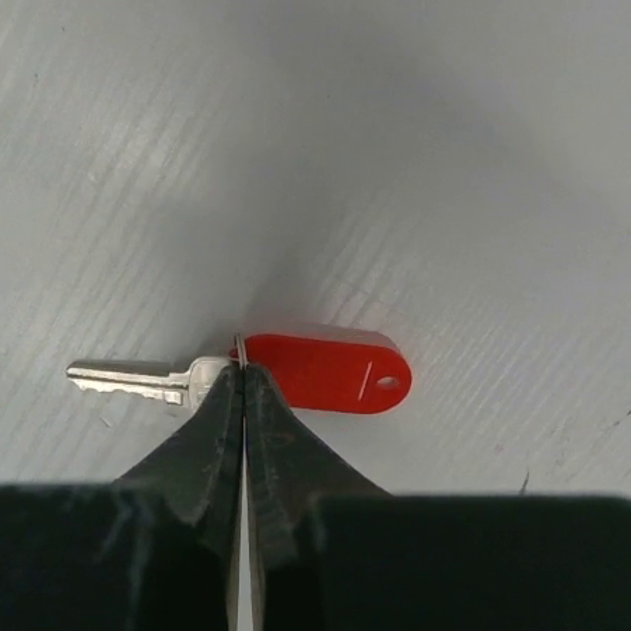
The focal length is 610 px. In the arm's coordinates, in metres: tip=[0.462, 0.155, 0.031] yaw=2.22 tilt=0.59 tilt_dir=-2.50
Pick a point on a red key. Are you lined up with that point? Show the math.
Red key: pixel (337, 365)
Where the gripper would land: (244, 364)
Offset right in the image ≈ 0.024 m
Offset up in the image ≈ 0.000 m
Image right, in the arm's axes = (cos(yaw), sin(yaw)) = (cos(2.22), sin(2.22)) = (-0.605, 0.797)
Image up, in the arm's axes = (-sin(yaw), cos(yaw)) = (-0.797, -0.605)
Move = offset right × image right + offset up × image up = 0.024 × (-0.605, 0.797) + 0.000 × (-0.797, -0.605) = (-0.015, 0.019) m
New position = tip + move = (0.462, 0.155) + (-0.015, 0.019) = (0.447, 0.174) m
Length of the move = √((-0.015)² + 0.019²) = 0.024 m
Lined up (within 0.02 m)? 0.024 ≥ 0.02, so no
